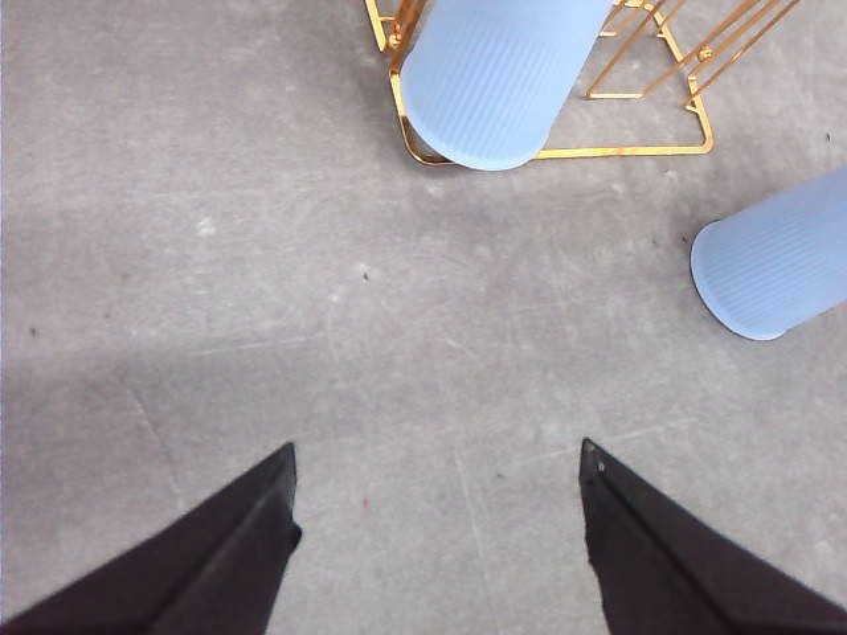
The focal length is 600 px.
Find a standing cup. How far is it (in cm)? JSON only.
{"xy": [778, 261], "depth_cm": 33.9}
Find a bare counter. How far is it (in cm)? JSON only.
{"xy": [197, 266], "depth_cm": 28.6}
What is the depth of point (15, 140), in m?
0.278
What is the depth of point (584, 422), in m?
0.327
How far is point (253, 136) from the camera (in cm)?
31.8
